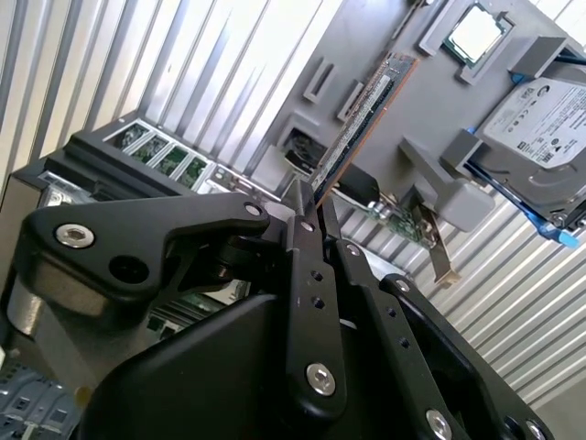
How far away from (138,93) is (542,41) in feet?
1.181

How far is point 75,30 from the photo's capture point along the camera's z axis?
0.317 metres

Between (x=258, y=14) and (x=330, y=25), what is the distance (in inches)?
2.45

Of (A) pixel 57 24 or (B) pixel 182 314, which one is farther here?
(B) pixel 182 314

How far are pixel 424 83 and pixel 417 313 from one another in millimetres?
285

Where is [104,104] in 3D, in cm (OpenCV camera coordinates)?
(-18.0, -11.0, 34.6)

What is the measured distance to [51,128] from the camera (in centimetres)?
35.8

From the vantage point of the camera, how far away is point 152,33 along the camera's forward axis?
0.317 m

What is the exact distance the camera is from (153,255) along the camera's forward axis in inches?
2.82

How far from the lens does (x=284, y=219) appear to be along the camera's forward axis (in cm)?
12.2

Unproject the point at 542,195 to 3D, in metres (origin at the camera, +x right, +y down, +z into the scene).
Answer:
(0.174, -0.016, 0.249)

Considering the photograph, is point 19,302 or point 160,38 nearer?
point 19,302

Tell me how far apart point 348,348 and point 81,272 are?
0.058m

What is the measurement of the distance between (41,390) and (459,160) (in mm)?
469

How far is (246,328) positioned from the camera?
0.245 feet

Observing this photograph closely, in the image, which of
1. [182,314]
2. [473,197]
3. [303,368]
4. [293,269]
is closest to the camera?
[303,368]

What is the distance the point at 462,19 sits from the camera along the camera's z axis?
0.296 m

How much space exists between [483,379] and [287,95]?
0.986 ft

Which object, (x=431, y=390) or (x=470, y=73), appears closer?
(x=431, y=390)

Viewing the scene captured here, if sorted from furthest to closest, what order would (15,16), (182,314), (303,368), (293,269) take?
(182,314) → (15,16) → (293,269) → (303,368)

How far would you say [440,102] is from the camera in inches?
13.35

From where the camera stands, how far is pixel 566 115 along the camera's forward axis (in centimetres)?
26.0

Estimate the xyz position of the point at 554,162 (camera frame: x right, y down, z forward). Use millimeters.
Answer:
(185, -40, 252)
